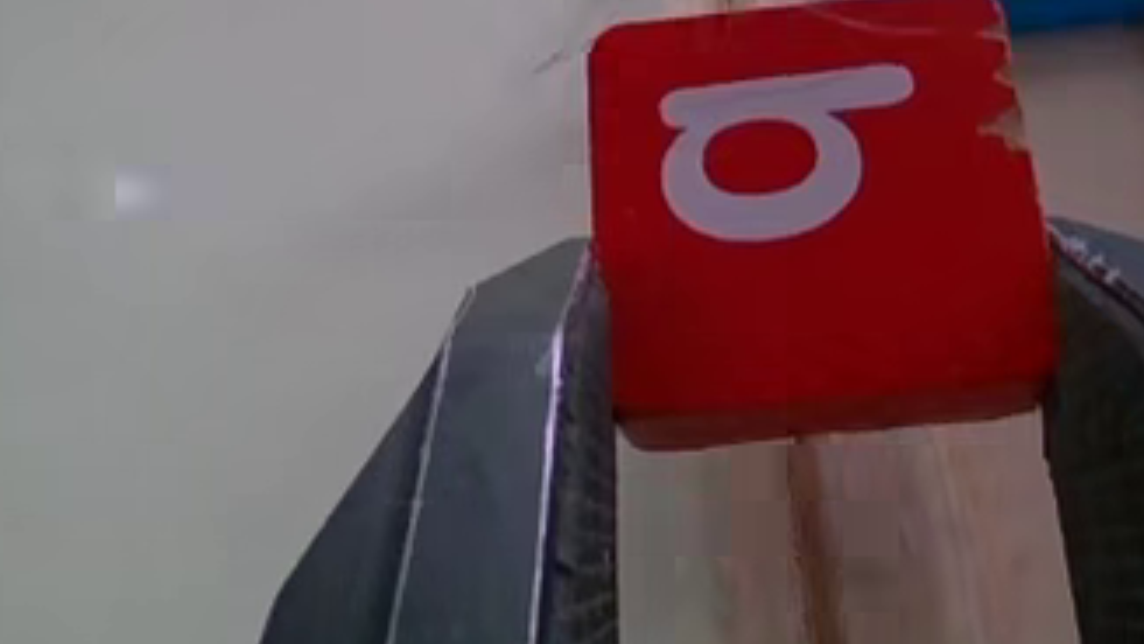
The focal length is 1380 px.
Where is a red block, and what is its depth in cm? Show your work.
Location: (809, 173)
Edges: (595, 239), (1034, 196)
Size in the image = √((1034 - 595)² + (239 - 196)²) = 441 px
True size ≈ 3.0 cm
Depth = focal length · true size / size in the image = 1380 · 3.0 / 441 = 9.4 cm
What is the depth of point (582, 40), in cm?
13.6
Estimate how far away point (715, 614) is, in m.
0.106
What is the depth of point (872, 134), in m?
0.099
